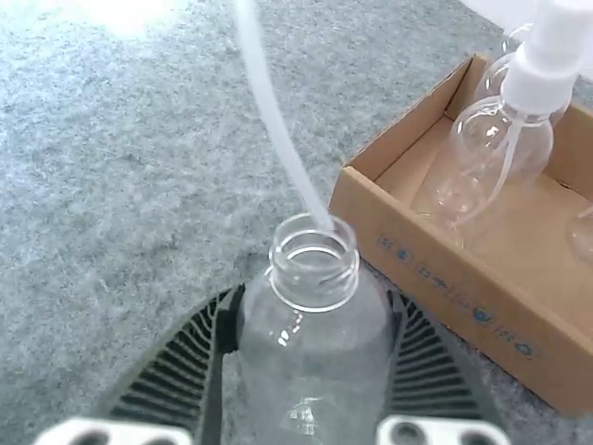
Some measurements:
the surface at (147, 183) z distance from camera: 0.28 meters
closer to viewer the surface at (61, 113) vs the surface at (56, 352): The surface at (56, 352)
the surface at (182, 228) range from camera: 0.27 meters
camera-to-surface at (325, 57) distance: 0.40 meters
viewer distance to the surface at (498, 288): 0.20 meters
real distance the surface at (523, 368) to the surface at (325, 57): 0.31 meters
distance the surface at (61, 113) to the surface at (56, 352): 0.19 meters
